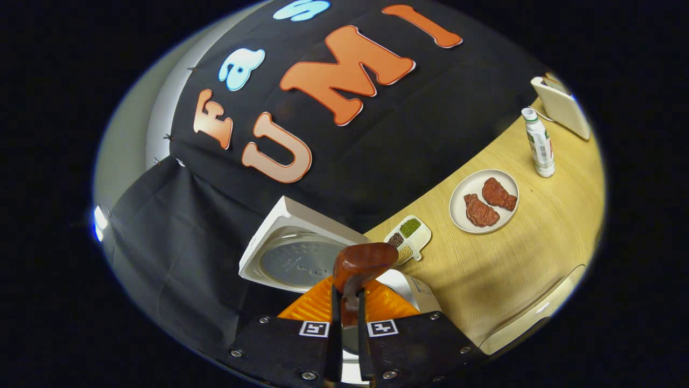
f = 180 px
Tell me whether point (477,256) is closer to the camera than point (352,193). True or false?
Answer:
True.
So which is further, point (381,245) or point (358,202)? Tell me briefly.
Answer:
Point (358,202) is farther.
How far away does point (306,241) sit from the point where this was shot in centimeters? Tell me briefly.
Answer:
Looks like 23.1 centimeters.
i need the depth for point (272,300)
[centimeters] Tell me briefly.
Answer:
Its depth is about 69.0 centimeters.
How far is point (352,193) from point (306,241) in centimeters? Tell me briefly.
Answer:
roughly 52.2 centimeters
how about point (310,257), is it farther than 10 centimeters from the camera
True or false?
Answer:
True.
